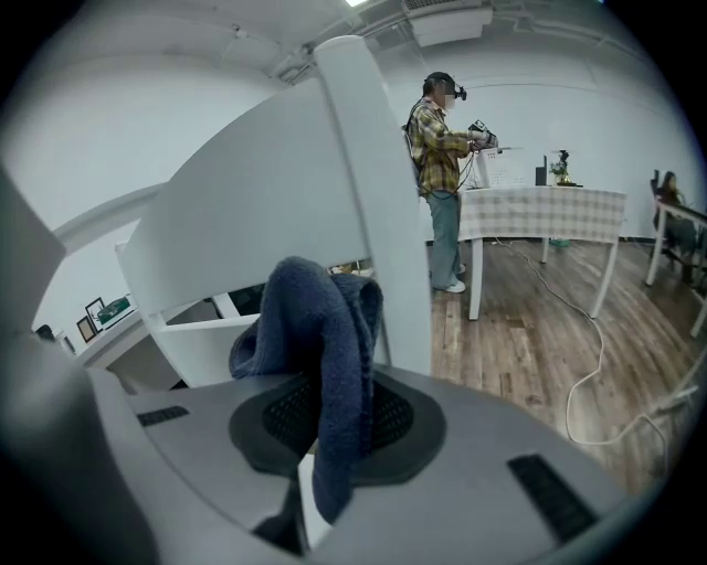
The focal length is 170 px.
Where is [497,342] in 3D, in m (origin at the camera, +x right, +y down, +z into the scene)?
(0.791, 0.317, 0.680)

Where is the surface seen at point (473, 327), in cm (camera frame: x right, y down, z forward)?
(73.7, 26.2, 83.0)

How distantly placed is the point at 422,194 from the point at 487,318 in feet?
2.869

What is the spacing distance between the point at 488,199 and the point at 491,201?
0.046ft

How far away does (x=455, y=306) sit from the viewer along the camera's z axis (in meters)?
1.034

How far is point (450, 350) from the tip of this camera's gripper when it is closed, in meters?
0.905

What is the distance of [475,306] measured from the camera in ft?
2.763

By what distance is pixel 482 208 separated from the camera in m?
0.594

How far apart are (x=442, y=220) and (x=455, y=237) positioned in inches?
6.06

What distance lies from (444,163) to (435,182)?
5.05 inches

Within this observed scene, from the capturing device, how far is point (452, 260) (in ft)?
3.515

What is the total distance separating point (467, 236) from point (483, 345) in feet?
1.859

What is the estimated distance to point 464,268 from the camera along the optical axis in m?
1.417

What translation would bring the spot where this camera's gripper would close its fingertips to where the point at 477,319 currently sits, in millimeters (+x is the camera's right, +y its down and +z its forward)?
(808, 174, 760)

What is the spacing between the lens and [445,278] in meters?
1.134

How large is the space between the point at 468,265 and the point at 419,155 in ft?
3.801

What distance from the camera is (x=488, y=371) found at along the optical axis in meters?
0.578

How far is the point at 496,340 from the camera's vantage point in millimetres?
694

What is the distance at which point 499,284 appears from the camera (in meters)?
1.061

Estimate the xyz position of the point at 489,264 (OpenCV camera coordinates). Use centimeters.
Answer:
(138.8, -17.8, 134.0)
